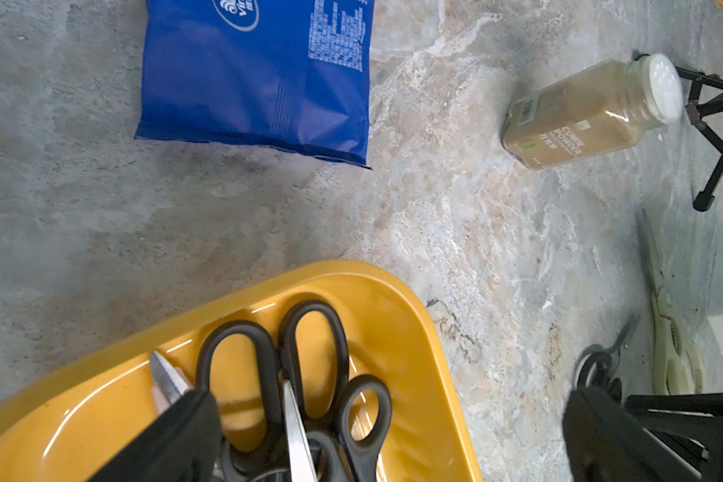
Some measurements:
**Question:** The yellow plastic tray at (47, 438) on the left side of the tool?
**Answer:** yes

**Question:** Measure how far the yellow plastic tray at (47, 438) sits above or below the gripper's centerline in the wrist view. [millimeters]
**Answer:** down 52 millimetres

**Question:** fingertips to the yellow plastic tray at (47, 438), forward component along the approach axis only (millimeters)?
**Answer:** ~25 millimetres

